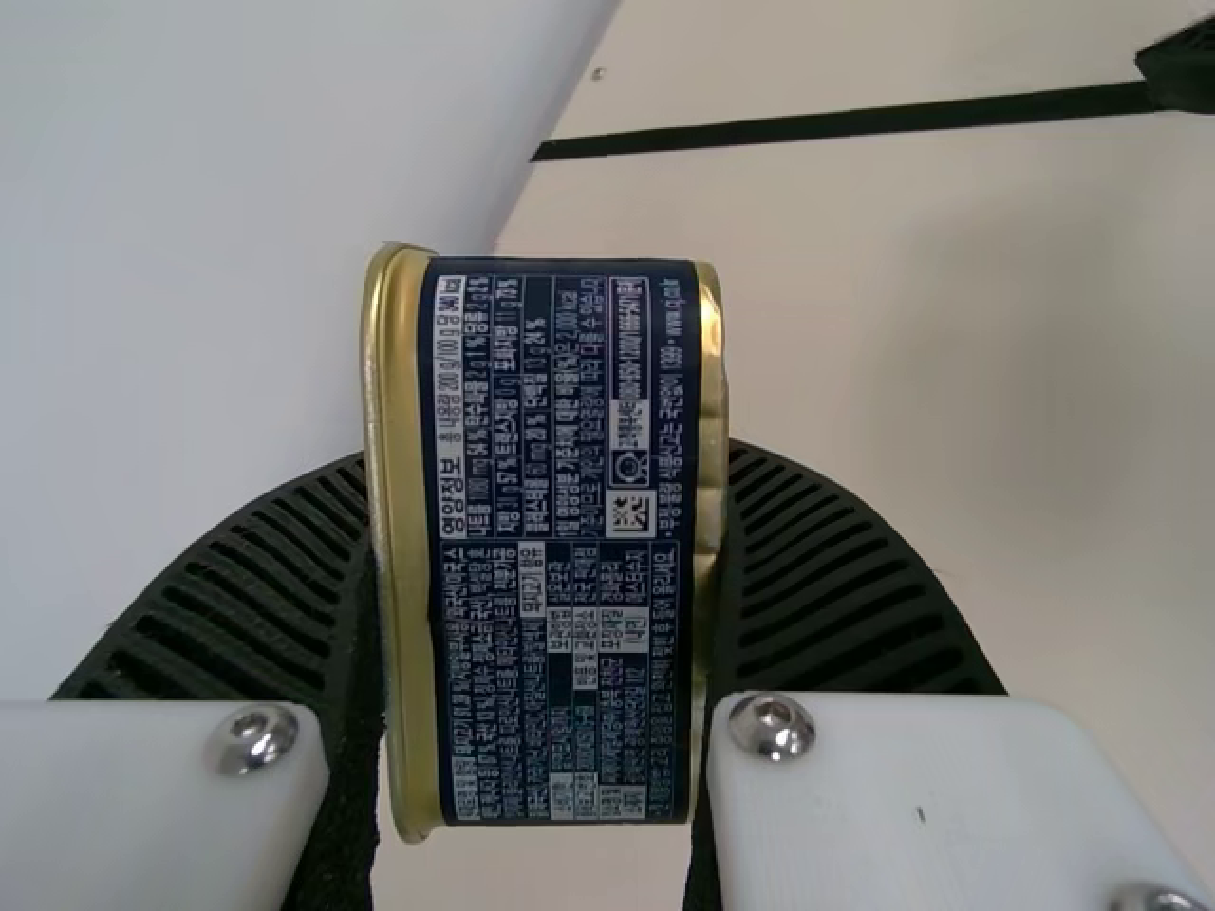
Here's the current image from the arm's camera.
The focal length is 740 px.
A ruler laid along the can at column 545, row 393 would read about 80 mm.
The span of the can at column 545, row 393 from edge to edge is 47 mm.
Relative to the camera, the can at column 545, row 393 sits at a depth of 97 mm.
